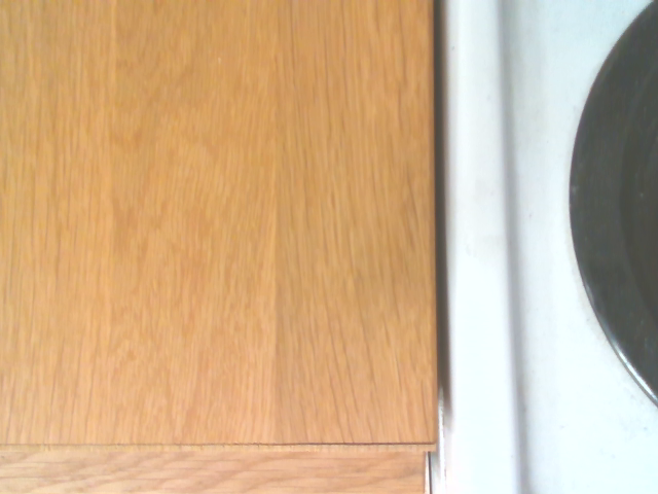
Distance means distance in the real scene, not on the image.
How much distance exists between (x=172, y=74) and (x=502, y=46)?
0.349 feet

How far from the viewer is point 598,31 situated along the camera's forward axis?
0.20 meters

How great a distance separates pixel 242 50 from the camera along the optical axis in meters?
0.20

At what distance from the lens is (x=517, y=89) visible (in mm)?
202

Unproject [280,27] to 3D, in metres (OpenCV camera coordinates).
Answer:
(-0.016, -0.068, 0.200)

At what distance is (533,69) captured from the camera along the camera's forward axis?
202 mm

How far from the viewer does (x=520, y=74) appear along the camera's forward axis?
202 millimetres

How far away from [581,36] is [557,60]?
0.01 m

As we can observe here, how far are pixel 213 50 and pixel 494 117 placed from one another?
0.09 m

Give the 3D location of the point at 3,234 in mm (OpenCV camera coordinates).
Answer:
(-104, -2, 200)

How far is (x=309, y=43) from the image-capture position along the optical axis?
0.657ft

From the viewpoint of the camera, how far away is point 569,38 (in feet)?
0.66

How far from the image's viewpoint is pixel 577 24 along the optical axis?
202 millimetres

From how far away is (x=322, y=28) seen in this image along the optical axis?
200mm

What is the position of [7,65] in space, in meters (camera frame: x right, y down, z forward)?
(-0.104, -0.056, 0.202)
